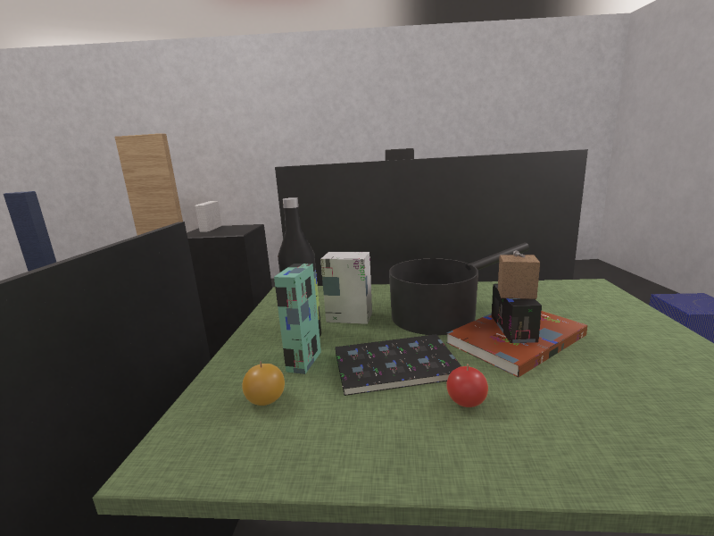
Prompt: How far is the box at (517, 317) to the book at (394, 364)? Answer in a sentence.
Response: The distance is about 242 mm.

Prompt: Checking: how far is the book at (394, 364) from my camera right now? Answer in a sentence.
Response: I'd say 678 mm.

Prompt: the depth at the box at (517, 317)? Answer in a sentence.
Response: The depth is 691 mm.

Prompt: Who's closer to the camera, the spot at pixel (378, 438) or the pot at (437, 299)? Tell me briefly.
Response: Looks like the spot at pixel (378, 438).

Prompt: I want to know how far the spot at pixel (528, 196) is from the camera. Tell me briefly.
Response: Roughly 1214 mm.

Prompt: How far from the camera would you say the spot at pixel (543, 273) is? Tell me briefly.
Response: Somewhere near 1284 mm.

Prompt: Tell me how far into the scene the spot at pixel (341, 350) sits, measured from the camera. Answer in a sentence.
Response: The depth is 735 mm.

Prompt: What distance is the spot at pixel (499, 280) from the camera at? Tell me briefly.
Response: Maybe 747 mm.

